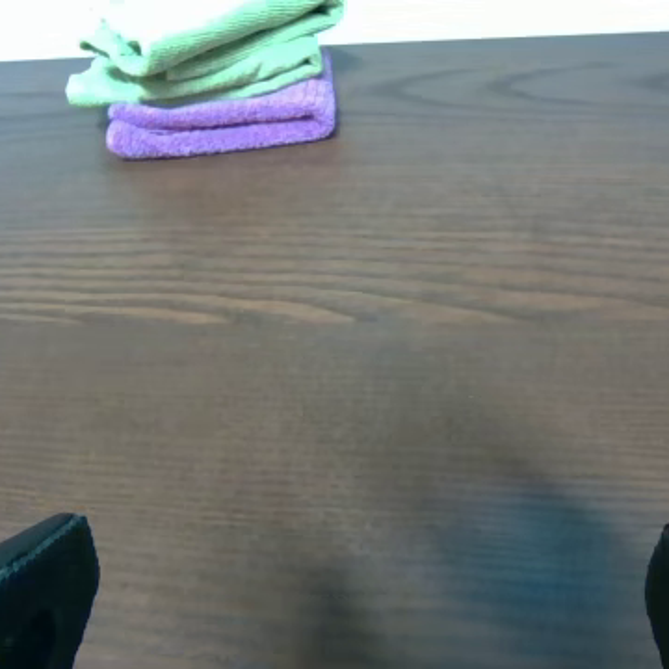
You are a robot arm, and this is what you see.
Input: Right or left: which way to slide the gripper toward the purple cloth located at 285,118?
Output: Left
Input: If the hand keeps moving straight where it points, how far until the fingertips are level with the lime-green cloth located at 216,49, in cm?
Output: 37.0 cm
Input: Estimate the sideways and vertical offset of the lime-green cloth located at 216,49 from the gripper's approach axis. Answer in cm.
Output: Left by 10.0 cm / up by 6.8 cm
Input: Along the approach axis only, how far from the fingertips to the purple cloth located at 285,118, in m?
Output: 0.357 m
